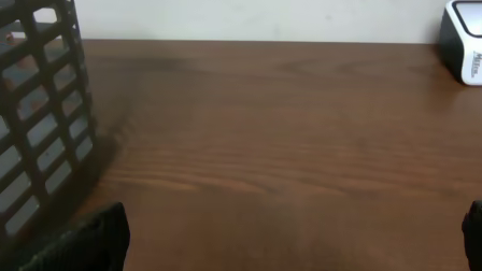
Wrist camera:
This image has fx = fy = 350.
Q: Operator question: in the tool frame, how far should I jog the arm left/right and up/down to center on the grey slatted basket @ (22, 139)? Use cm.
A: Shift 17 centimeters left and 5 centimeters down.
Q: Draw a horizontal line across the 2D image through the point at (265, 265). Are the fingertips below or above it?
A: In the 2D image, the fingertips are above the point at (265, 265).
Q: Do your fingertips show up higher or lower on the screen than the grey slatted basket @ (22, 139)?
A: The fingertips are lower in the picture.
